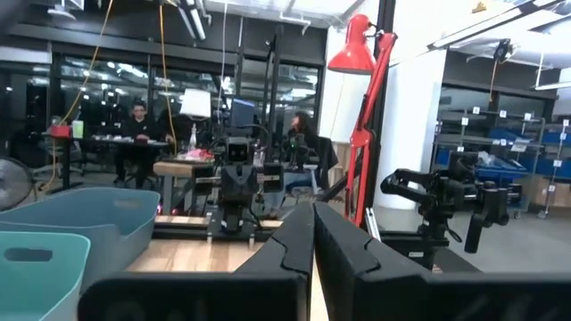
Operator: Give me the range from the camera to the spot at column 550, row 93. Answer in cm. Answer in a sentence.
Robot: From the viewpoint of this photo, the spot at column 550, row 93 is 478.7 cm away.
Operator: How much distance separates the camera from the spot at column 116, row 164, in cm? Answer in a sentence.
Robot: From the lens, the spot at column 116, row 164 is about 391.5 cm away.
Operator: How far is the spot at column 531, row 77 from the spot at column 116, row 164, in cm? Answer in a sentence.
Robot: As the crow flies, the spot at column 531, row 77 to the spot at column 116, row 164 is 664.1 cm.
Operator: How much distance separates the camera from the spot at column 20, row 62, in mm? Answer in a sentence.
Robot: The spot at column 20, row 62 lies at roughly 4166 mm from the camera.
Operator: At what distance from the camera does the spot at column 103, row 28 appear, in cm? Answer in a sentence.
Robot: The spot at column 103, row 28 appears at a camera distance of 435.8 cm.
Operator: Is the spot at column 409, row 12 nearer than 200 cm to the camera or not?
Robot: No
